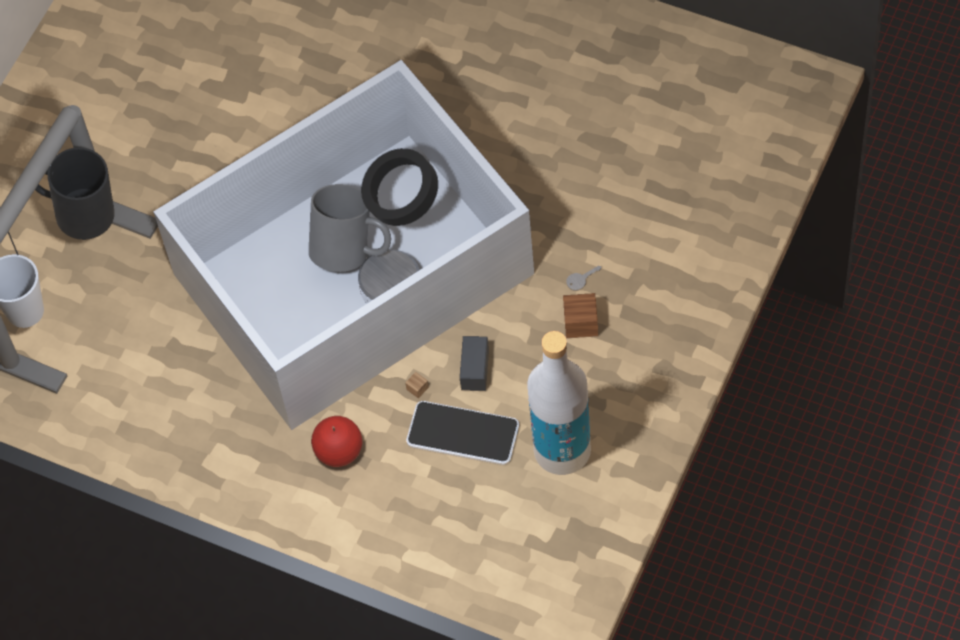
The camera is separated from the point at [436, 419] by 3.59 m.
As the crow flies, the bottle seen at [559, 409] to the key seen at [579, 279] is 0.35 m.
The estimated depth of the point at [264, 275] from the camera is 3.72 m.
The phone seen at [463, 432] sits 3.58 m from the camera.
